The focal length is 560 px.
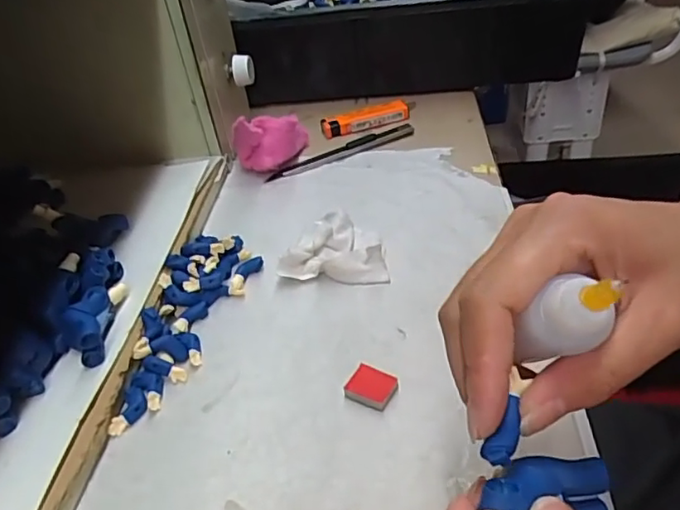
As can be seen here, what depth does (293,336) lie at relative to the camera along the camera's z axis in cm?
32.3

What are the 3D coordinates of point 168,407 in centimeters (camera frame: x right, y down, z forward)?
(-8.9, 8.0, 29.3)

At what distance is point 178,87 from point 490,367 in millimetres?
354

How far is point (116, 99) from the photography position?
0.440 m

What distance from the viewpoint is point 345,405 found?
281 mm

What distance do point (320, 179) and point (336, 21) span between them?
157mm

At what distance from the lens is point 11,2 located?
39.1 cm

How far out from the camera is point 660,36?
115.4cm

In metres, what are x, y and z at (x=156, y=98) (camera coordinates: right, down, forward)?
(-0.144, -0.122, 0.441)

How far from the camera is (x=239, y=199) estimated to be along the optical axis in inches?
17.61

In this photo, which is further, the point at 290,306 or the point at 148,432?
the point at 290,306

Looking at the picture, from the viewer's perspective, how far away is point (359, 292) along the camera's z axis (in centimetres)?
34.7

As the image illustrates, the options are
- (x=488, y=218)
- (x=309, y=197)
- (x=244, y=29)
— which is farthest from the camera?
(x=244, y=29)

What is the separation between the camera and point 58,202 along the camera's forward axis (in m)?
0.432

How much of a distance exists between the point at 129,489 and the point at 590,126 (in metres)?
1.280

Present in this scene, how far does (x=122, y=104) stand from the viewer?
0.443 metres

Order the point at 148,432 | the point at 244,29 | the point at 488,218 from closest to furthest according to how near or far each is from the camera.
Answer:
the point at 148,432 < the point at 488,218 < the point at 244,29

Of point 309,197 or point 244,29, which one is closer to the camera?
point 309,197

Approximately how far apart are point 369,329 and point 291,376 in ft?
0.168

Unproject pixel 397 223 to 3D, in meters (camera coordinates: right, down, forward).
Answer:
(0.040, -0.022, 0.398)

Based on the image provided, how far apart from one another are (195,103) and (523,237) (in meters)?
0.332

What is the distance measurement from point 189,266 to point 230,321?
0.044 m

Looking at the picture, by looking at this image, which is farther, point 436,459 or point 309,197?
point 309,197
